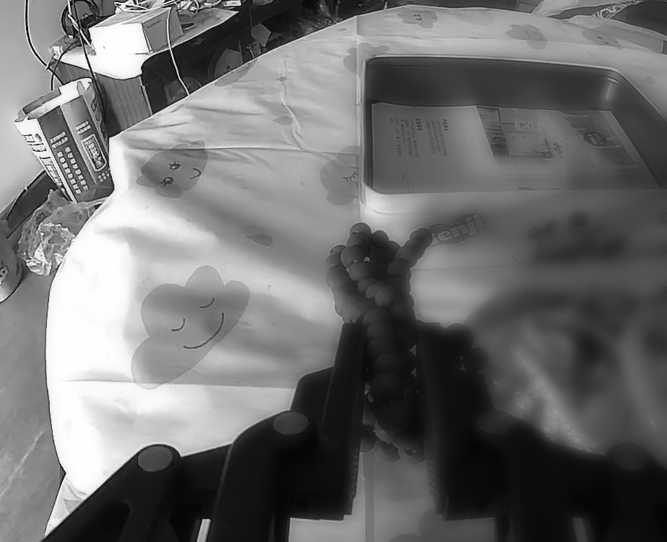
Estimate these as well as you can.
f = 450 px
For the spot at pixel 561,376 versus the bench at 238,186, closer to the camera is the spot at pixel 561,376.
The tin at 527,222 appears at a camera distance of 7.5 inches.
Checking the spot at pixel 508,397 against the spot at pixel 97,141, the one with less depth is the spot at pixel 508,397.
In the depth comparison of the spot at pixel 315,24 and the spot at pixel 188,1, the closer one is the spot at pixel 188,1.
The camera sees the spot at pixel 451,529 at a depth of 5.1 inches.
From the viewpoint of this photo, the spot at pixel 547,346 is 6.2 inches away.
